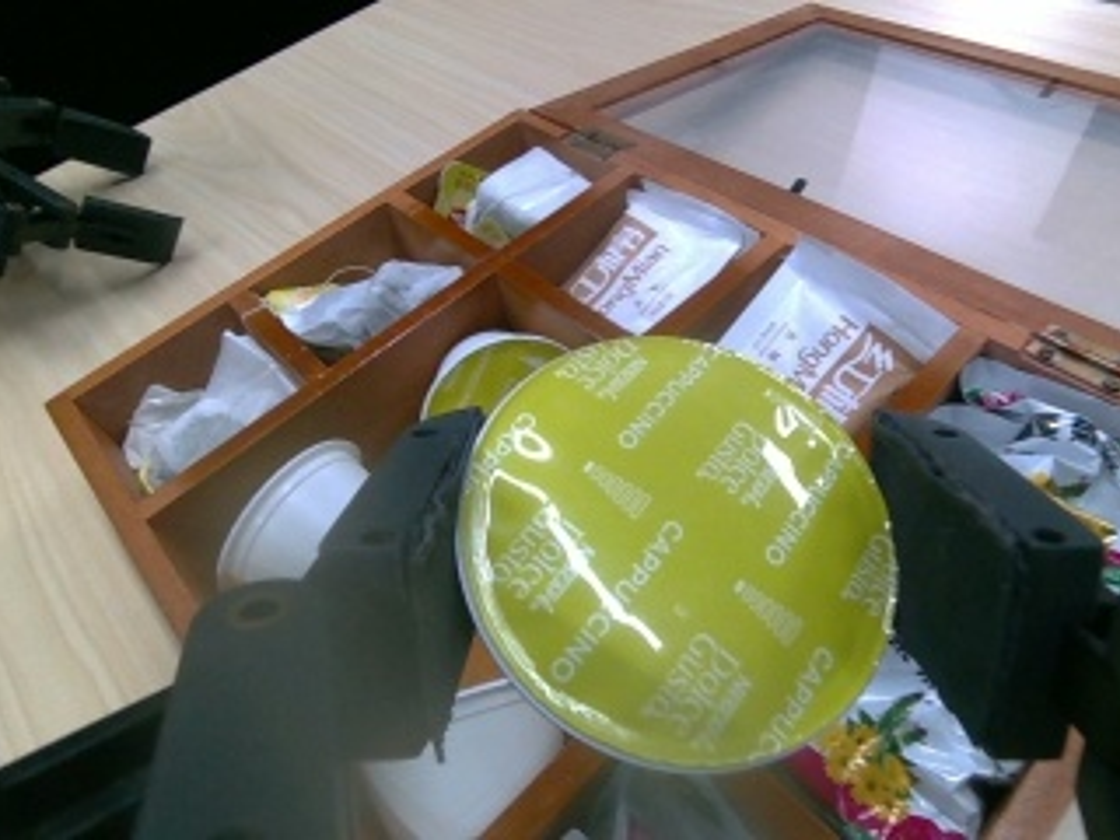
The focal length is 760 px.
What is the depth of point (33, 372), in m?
0.319
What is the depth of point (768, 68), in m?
0.372
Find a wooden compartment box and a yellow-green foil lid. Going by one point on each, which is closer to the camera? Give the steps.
Wooden compartment box: at (992, 166), depth ≈ 30.7 cm
Yellow-green foil lid: at (677, 554), depth ≈ 8.5 cm
Comparison: 8.5 < 30.7
Answer: yellow-green foil lid
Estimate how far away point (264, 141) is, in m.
0.419
